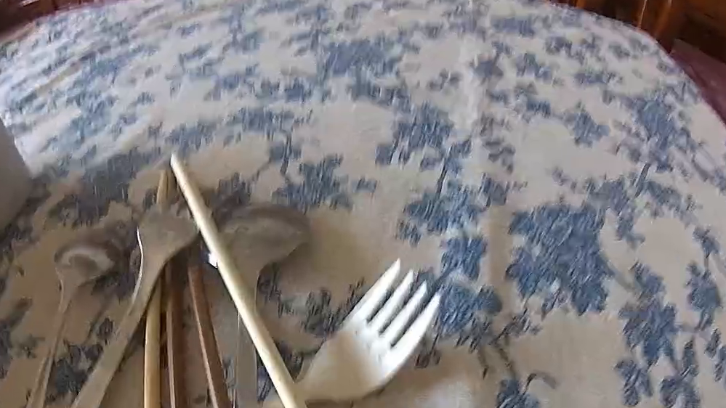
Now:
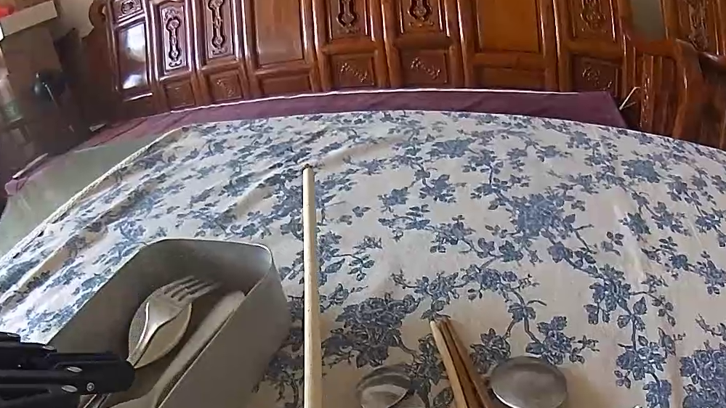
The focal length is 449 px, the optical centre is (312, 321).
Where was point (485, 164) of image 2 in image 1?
[314, 16]
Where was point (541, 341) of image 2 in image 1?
[297, 184]
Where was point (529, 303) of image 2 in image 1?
[298, 142]
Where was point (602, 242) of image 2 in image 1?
[429, 82]
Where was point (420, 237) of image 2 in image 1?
[199, 86]
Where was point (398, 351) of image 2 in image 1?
[119, 207]
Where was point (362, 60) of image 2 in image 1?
out of view
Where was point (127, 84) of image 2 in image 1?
out of view
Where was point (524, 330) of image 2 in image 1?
[278, 172]
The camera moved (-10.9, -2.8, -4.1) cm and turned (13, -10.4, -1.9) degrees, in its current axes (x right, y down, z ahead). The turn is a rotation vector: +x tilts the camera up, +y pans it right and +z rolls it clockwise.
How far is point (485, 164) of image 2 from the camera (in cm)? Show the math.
Match in image 1: (314, 16)
Lens distortion: too large to triangulate
Depth ~ 43.8 cm
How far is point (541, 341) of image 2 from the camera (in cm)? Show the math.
Match in image 1: (297, 184)
Lens distortion: too large to triangulate
Depth ~ 24.9 cm
